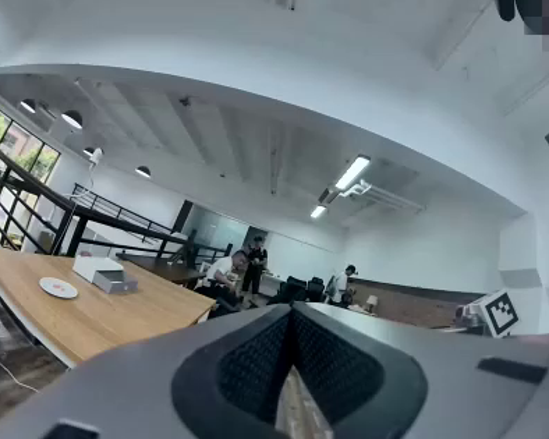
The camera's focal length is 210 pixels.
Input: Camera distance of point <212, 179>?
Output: Around 614.5 centimeters.
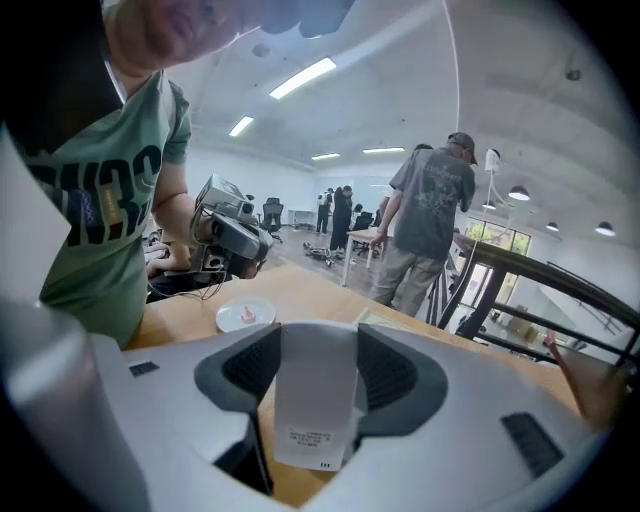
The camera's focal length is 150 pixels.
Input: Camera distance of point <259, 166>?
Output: Around 454.6 centimeters.
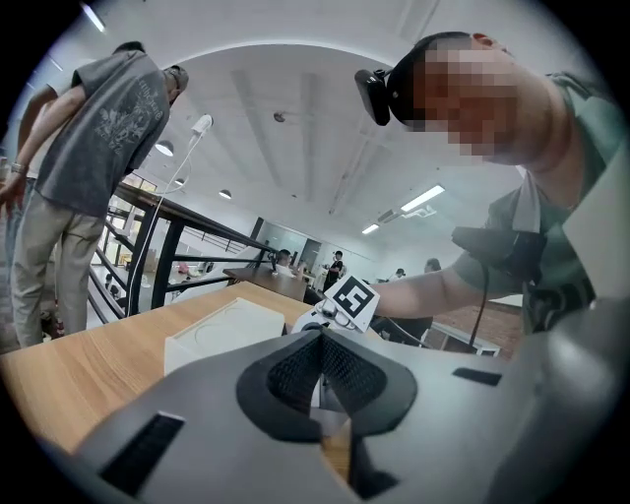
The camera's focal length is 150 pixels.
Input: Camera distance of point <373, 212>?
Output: Around 470.9 centimeters.
